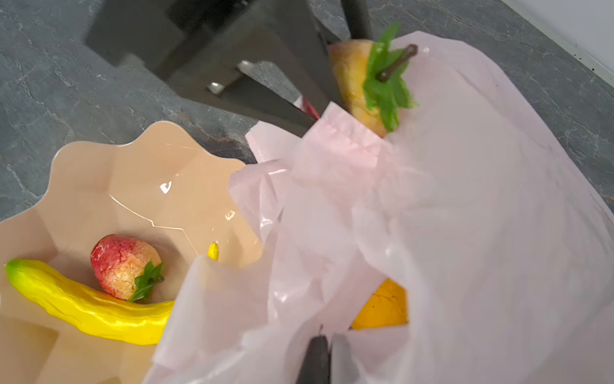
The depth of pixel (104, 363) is 12.9 in.
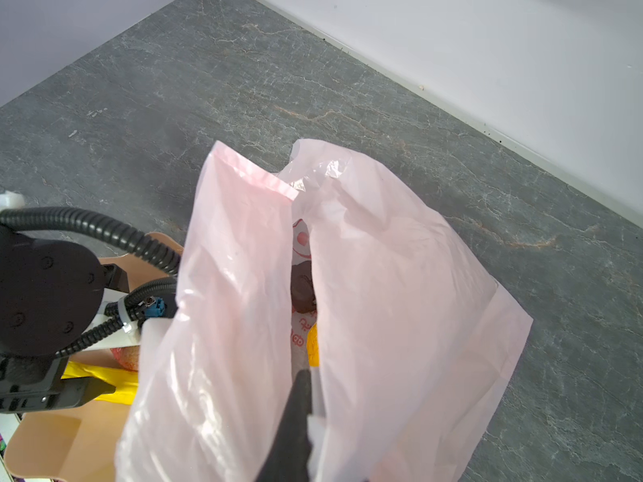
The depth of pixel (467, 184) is 17.2 in.
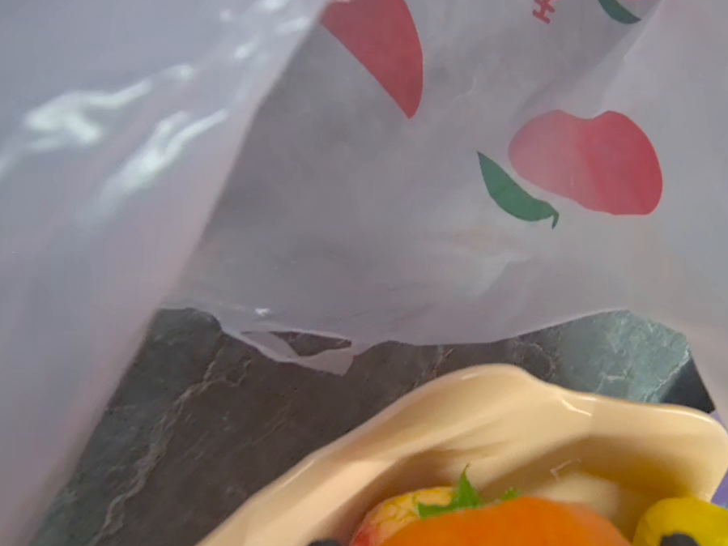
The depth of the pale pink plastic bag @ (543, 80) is 8.2 in.
